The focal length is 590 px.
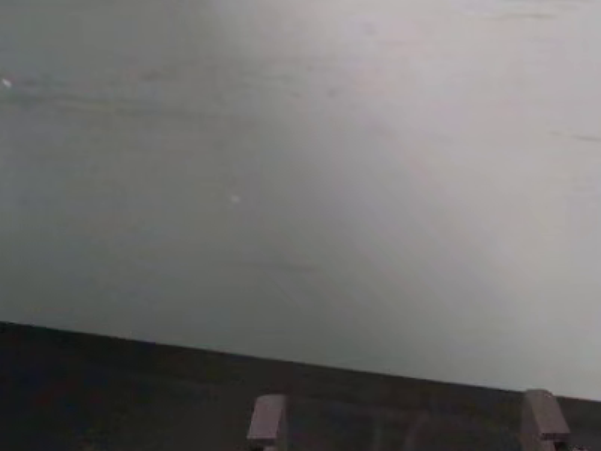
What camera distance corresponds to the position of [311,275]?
0.755 metres

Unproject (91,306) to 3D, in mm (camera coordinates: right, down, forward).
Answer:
(-296, 116, 885)

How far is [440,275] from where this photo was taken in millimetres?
701

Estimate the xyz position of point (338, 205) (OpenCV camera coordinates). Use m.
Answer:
(0.047, -0.025, 0.715)

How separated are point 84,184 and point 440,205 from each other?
475mm

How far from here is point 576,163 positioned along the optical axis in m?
0.611

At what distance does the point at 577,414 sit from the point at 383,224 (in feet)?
1.193

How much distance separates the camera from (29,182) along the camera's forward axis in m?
0.851

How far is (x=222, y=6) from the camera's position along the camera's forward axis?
687mm

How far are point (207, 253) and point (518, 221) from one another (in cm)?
39.7

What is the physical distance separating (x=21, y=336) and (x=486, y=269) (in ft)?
1.571

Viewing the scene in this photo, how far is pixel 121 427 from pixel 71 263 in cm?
53.1

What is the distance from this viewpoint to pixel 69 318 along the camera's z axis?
2.977 ft

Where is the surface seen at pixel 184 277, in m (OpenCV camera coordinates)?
(-0.153, 0.068, 0.817)

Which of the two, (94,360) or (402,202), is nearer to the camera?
(94,360)

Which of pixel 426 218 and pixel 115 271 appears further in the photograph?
pixel 115 271

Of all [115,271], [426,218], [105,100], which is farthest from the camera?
[115,271]

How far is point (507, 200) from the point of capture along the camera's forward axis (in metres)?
0.649

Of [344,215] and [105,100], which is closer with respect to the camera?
[344,215]

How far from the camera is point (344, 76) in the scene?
2.182ft

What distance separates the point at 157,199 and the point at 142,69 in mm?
167

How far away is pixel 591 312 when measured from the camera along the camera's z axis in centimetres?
65.8

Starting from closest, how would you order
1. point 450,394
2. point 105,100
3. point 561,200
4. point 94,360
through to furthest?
point 450,394 → point 94,360 → point 561,200 → point 105,100
